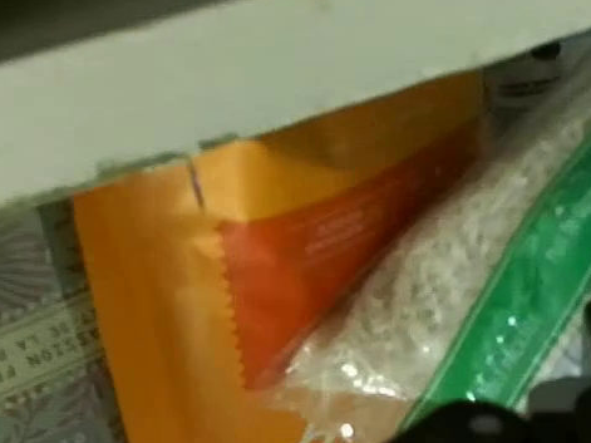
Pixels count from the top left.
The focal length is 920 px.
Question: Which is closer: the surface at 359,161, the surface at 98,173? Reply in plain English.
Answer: That would be the surface at 98,173.

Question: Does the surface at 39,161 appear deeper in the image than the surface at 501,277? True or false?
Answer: False.

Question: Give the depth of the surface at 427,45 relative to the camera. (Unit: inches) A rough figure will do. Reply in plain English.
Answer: Around 6 inches.

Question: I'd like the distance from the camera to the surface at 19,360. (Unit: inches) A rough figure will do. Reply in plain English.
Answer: I'd say 9 inches.

